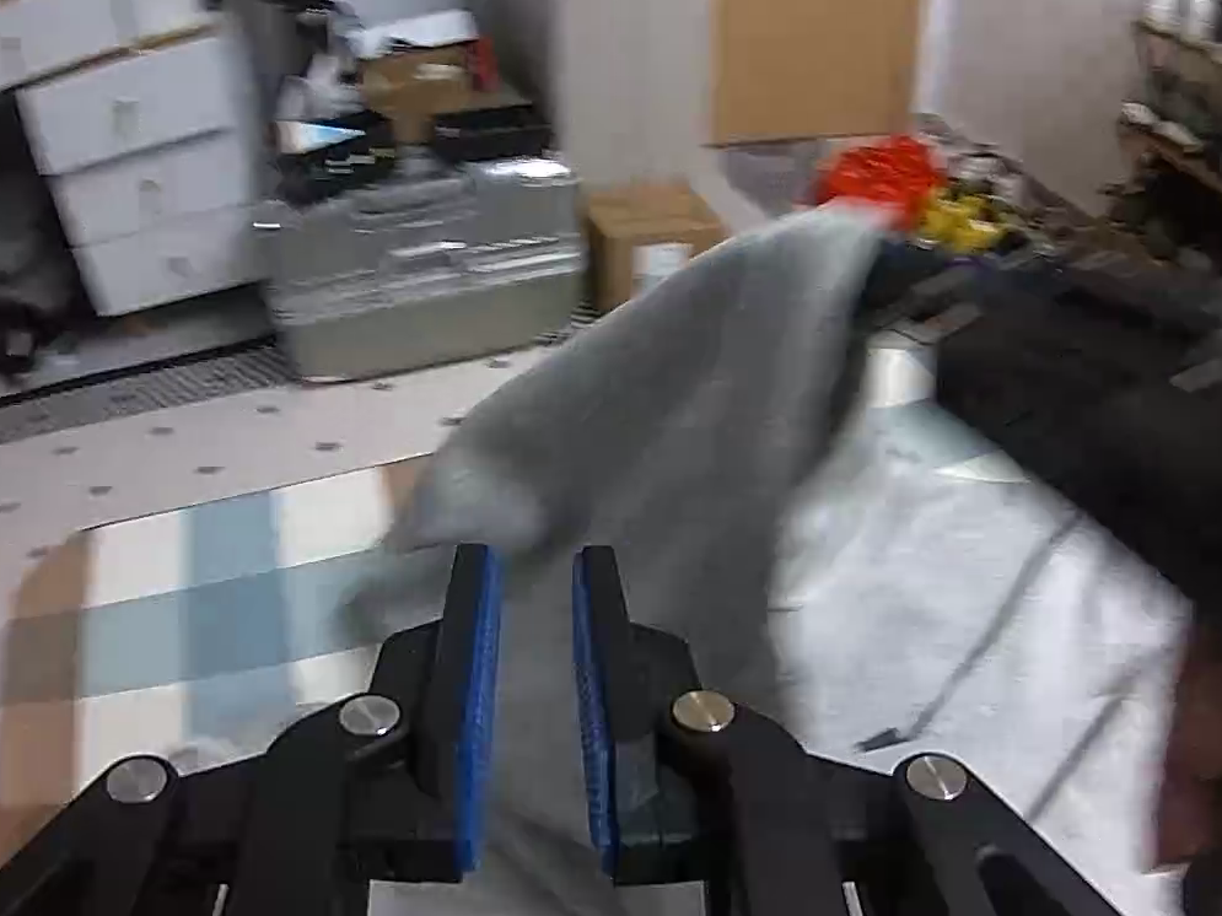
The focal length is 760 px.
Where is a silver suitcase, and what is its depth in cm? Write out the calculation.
Position in the image: (467, 260)
Endpoints: (268, 297), (581, 237)
Size in the image = sqrt((581 - 268)**2 + (297 - 237)**2) = 319 px
Actual size ~ 50.6 cm
Depth = focal length * actual size / size in the image = 760 * 50.6 / 319 = 120.6 cm
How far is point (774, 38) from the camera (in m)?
1.724
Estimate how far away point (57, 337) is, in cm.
130.5
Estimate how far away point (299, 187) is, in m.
1.040
